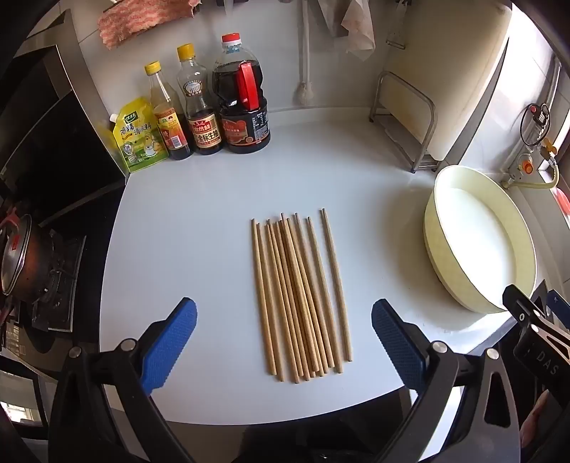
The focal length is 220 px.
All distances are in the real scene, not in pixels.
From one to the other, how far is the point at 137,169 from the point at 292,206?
0.42 metres

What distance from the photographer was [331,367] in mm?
239

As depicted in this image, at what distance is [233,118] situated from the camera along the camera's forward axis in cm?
36.5

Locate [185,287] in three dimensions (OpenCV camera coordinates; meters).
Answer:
(-0.150, 0.074, 0.301)

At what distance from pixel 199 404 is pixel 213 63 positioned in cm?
55.7

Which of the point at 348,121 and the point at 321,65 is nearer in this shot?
the point at 321,65

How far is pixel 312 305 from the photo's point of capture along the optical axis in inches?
10.97

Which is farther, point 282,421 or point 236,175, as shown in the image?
point 236,175

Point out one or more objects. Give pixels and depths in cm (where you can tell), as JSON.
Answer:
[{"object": "yellow-green pouch", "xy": [136, 137], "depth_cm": 39.8}, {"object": "round cream basin", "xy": [479, 242]}, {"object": "metal rack", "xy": [433, 123], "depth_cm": 29.0}, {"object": "white counter", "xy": [200, 213], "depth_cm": 36.9}, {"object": "pot", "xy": [25, 256]}]

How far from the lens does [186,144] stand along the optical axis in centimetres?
42.8

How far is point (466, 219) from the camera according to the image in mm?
311

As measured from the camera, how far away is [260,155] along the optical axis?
43.9 centimetres

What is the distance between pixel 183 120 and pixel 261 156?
0.20m

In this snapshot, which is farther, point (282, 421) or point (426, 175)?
point (426, 175)

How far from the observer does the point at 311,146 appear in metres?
0.45

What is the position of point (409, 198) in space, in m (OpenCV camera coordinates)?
(0.243, -0.077, 0.370)

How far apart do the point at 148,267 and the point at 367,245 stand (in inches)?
14.33

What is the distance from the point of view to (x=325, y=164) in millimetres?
419
